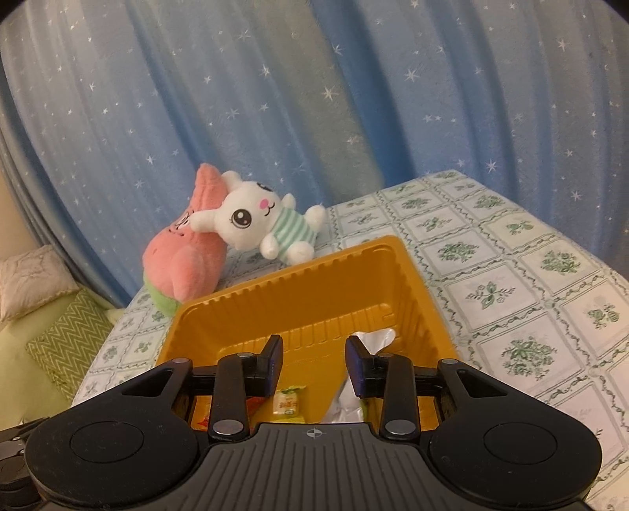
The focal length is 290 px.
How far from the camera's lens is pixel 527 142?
500mm

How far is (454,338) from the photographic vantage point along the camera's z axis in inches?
9.72

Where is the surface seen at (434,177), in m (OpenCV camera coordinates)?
(0.248, -0.196, 0.548)

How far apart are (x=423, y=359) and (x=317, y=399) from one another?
0.10 metres

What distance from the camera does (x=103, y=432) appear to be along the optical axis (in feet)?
0.15

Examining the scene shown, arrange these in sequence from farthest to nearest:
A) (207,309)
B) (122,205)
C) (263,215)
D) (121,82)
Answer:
(122,205)
(121,82)
(263,215)
(207,309)

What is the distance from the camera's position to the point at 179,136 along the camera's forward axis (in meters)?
0.70

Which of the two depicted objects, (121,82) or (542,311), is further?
(121,82)

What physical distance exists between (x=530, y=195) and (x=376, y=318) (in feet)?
1.98

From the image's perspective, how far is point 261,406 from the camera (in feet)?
0.84

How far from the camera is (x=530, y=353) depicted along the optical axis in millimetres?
197

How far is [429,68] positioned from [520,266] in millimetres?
454

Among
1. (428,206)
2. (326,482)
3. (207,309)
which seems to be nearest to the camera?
(326,482)

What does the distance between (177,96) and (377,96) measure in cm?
53.6

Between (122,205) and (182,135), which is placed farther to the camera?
(122,205)

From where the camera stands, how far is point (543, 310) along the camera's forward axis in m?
0.22

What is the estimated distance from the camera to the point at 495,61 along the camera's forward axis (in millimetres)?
419

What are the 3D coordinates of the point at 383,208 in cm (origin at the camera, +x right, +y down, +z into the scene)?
(12.7, -11.6, 51.6)

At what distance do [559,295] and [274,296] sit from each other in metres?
0.31

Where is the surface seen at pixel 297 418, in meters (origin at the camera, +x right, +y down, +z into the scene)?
(-0.015, 0.127, 0.234)

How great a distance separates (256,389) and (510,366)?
0.715ft

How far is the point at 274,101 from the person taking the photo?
0.60 metres
